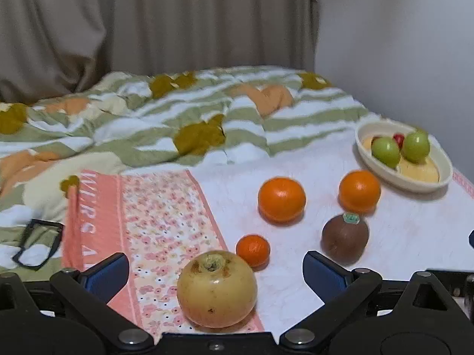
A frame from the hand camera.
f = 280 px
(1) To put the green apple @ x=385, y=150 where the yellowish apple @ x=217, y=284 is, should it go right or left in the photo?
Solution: left
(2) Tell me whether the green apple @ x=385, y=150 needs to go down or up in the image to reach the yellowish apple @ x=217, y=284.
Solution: down
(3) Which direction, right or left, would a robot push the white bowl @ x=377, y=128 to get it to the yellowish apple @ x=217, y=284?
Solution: left
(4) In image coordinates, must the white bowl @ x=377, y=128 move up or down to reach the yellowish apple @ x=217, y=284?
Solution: down
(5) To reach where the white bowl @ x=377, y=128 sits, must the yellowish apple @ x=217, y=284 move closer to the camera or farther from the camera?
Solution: farther
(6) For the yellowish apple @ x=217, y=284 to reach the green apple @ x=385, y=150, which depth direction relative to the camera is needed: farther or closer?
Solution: farther
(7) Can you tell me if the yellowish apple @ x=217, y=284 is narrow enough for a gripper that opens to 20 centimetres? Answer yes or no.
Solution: yes
